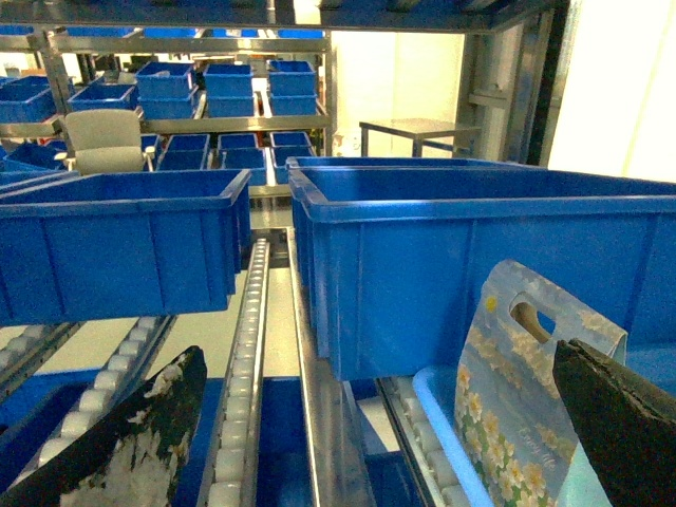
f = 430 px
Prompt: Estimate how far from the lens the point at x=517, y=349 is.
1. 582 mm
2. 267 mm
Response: 2

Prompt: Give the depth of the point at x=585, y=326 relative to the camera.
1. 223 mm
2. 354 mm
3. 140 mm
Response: 1

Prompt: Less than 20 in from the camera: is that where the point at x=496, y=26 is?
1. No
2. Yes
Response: 1

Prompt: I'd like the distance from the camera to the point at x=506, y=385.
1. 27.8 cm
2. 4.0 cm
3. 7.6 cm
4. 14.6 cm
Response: 1

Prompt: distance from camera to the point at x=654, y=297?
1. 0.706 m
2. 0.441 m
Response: 2

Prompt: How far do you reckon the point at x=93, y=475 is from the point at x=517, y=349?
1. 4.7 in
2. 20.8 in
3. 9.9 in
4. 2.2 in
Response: 3

